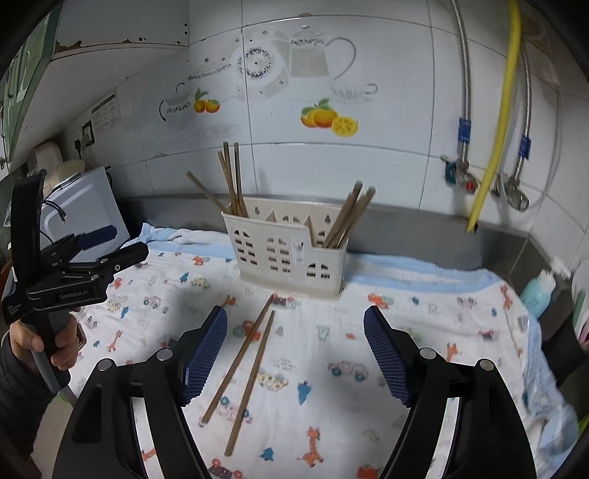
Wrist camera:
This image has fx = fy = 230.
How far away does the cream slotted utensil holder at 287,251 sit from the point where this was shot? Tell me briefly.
13.1 inches from the camera.
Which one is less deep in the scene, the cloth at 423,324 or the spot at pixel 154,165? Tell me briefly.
Going with the cloth at 423,324.
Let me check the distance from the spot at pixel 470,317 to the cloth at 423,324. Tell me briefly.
About 4.2 inches.
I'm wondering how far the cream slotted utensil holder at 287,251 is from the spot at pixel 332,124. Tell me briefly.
They're about 9.1 inches apart.
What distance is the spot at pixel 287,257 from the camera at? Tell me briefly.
About 13.4 inches from the camera.
